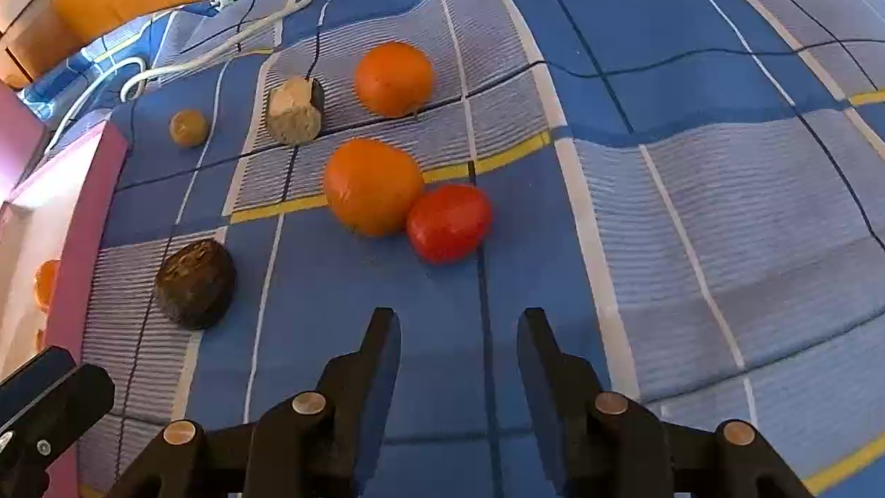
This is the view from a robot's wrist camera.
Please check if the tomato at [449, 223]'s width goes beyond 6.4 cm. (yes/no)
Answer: no
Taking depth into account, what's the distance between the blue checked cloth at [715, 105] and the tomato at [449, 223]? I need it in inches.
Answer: 5.4 in
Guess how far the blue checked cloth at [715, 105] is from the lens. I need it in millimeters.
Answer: 176 mm
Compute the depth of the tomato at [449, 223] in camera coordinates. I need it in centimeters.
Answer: 15.1 cm
